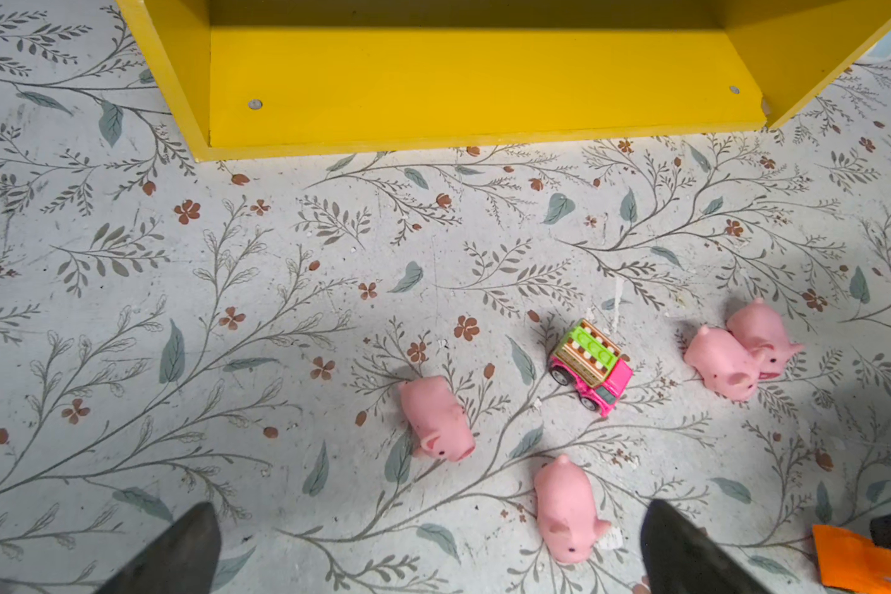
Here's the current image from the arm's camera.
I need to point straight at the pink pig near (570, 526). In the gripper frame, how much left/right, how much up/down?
7.3 centimetres to the right, then 11.2 centimetres down
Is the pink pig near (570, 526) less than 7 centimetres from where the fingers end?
no
